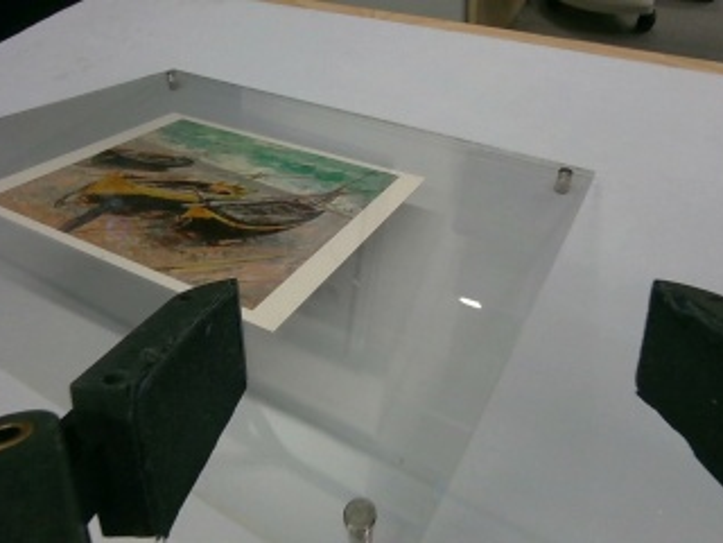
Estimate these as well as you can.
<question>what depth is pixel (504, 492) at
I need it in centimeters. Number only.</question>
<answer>17.3</answer>
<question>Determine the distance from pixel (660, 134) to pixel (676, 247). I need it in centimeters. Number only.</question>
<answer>9.5</answer>
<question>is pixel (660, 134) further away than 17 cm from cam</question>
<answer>Yep.</answer>
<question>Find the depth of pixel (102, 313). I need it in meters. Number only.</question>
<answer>0.253</answer>
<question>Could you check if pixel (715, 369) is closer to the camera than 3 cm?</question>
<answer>Nope.</answer>
